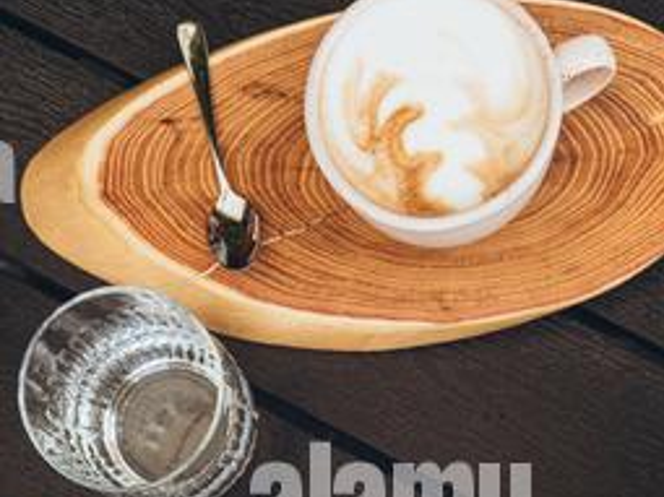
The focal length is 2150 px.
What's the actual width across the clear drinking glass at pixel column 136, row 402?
The span of the clear drinking glass at pixel column 136, row 402 from edge to edge is 8.7 cm.
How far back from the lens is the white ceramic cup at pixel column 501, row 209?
The white ceramic cup at pixel column 501, row 209 appears at a camera distance of 86.2 cm.
